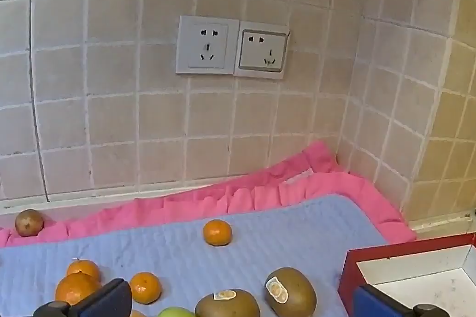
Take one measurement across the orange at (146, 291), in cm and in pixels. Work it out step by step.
Actual span: about 3.6 cm
Opposite edges: (142, 272), (149, 303)
Apparent span = sqrt((149 - 142)^2 + (303 - 272)^2) = 32 px
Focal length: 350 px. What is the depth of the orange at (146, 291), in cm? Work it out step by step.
Distance from the camera = focal length * actual span / apparent span = 350 * 3.6 / 32 = 39.4 cm
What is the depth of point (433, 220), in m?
0.558
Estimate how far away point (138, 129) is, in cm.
48.1
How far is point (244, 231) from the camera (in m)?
0.506
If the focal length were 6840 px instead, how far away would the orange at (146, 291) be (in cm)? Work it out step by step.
Distance from the camera = focal length * actual span / apparent span = 6840 * 3.6 / 32 = 769.5 cm
